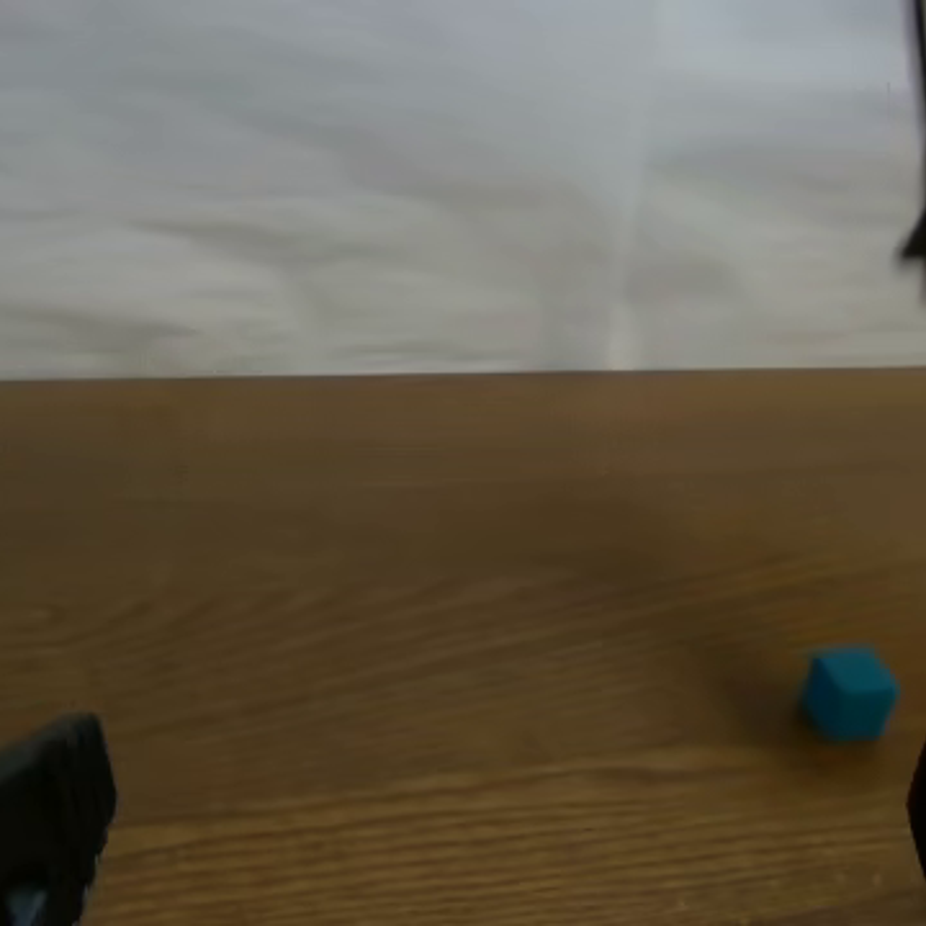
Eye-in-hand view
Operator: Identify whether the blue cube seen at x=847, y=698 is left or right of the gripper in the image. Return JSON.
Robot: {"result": "right"}
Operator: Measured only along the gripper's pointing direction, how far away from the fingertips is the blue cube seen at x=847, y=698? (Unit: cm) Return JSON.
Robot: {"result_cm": 19.8}
